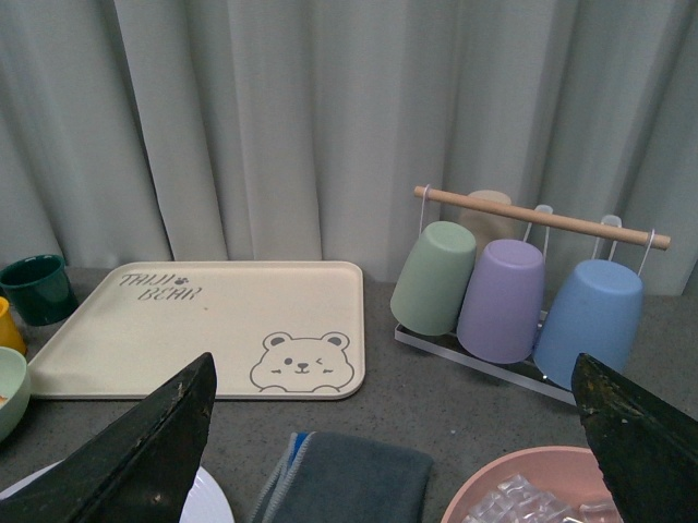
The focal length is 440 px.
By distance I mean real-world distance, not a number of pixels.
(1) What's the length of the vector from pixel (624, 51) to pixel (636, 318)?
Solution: about 32.9 cm
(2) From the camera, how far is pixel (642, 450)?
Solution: about 7.9 cm
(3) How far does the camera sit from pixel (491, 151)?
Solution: about 56.5 cm
